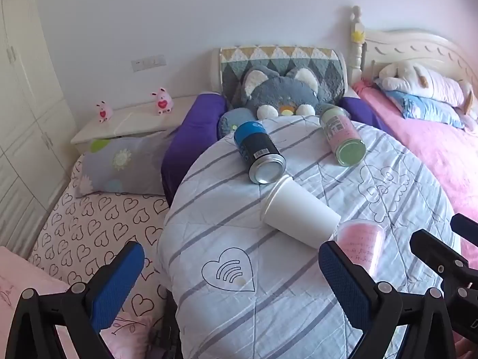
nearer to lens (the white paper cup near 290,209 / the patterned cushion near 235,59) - the white paper cup
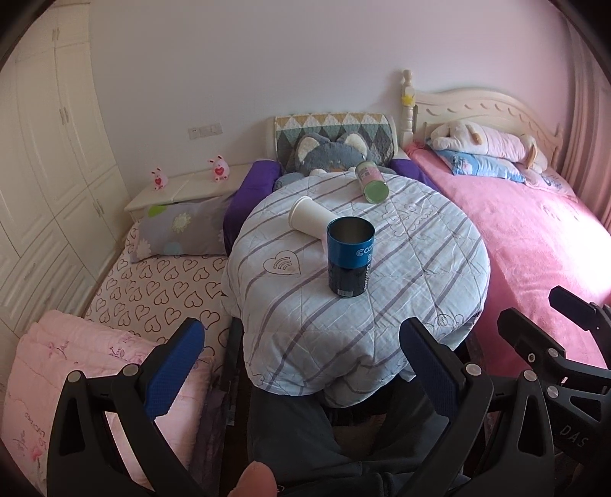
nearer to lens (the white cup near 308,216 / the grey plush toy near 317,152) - the white cup
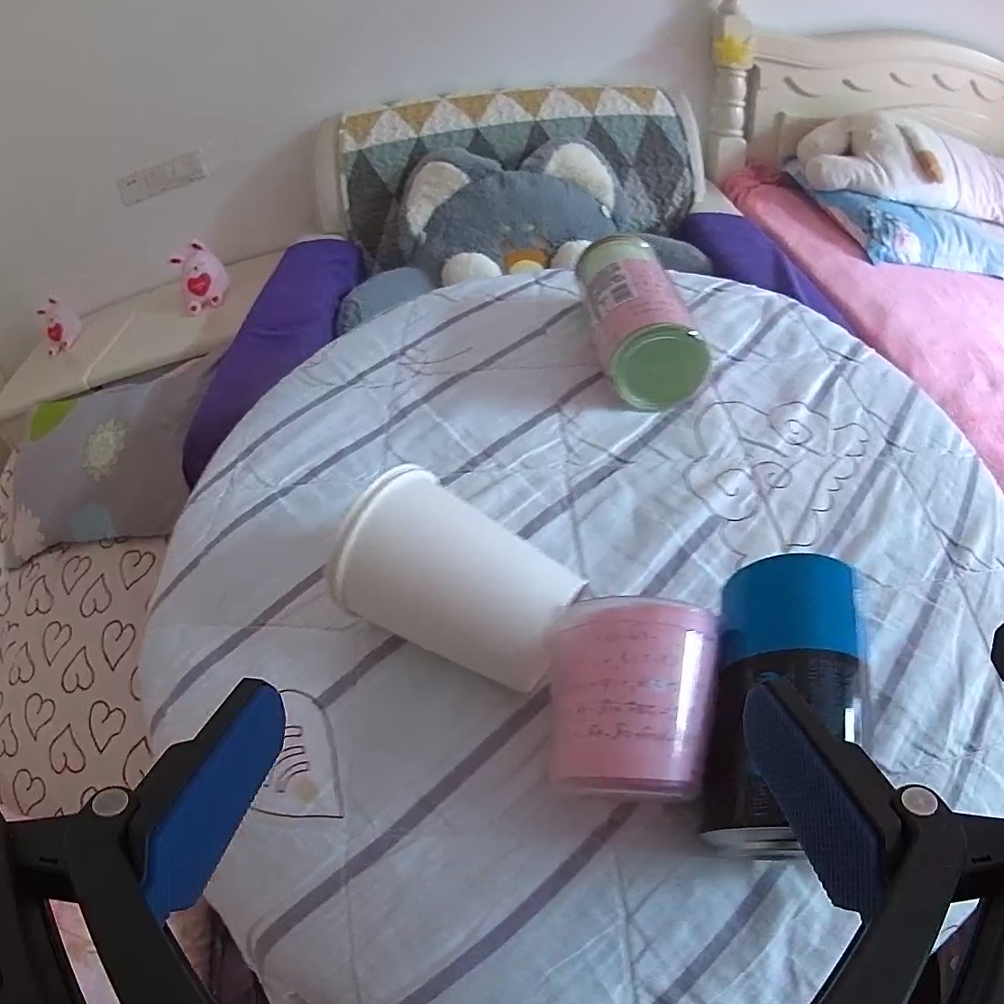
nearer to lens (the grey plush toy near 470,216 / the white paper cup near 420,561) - the white paper cup
